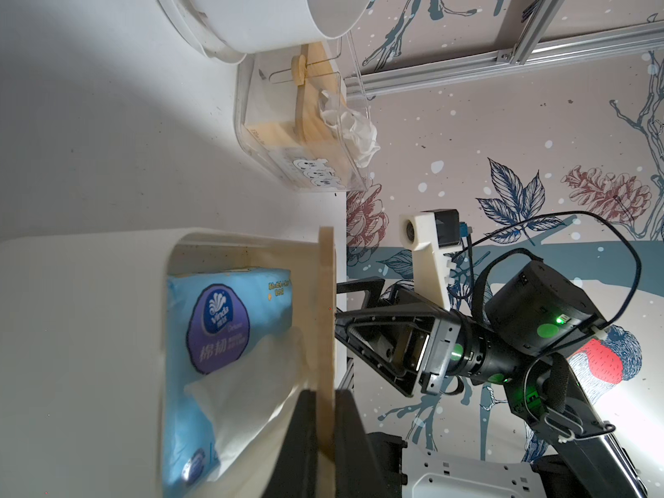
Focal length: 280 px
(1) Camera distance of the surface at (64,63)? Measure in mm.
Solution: 137 millimeters.
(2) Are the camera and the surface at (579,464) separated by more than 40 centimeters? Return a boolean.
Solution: False
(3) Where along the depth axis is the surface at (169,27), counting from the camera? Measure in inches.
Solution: 7.8 inches.
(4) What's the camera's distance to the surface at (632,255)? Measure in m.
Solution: 0.628 meters.
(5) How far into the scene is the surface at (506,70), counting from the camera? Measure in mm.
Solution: 682 millimeters.
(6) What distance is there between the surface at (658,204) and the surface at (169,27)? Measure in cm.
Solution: 93.2 centimeters.
